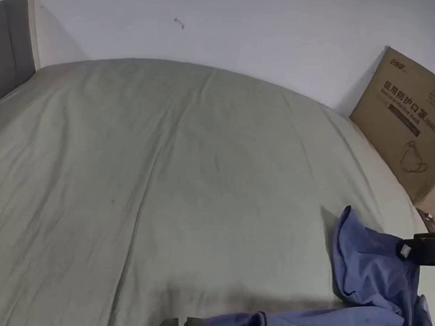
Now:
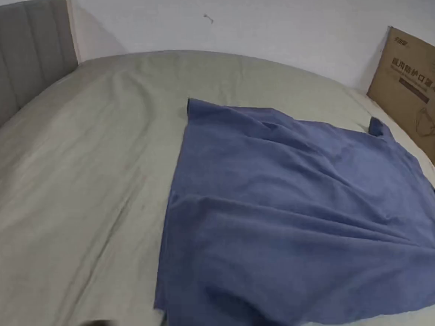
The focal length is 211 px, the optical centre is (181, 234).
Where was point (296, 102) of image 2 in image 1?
[257, 140]
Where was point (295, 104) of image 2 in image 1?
[253, 145]
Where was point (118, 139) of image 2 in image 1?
[15, 216]
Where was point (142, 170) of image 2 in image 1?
[26, 275]
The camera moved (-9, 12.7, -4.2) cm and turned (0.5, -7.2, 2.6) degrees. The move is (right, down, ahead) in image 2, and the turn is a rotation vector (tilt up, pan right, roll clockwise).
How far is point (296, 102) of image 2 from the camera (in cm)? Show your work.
In image 1: (257, 140)
Lens distortion: too large to triangulate
Depth ≈ 38.9 cm
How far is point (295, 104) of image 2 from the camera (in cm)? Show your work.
In image 1: (253, 145)
Lens distortion: too large to triangulate
Depth ≈ 37.9 cm
